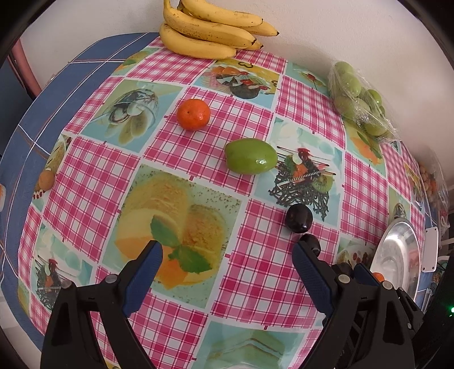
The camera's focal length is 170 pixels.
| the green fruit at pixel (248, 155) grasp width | 35 mm |
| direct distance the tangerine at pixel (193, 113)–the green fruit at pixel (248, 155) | 74 mm |
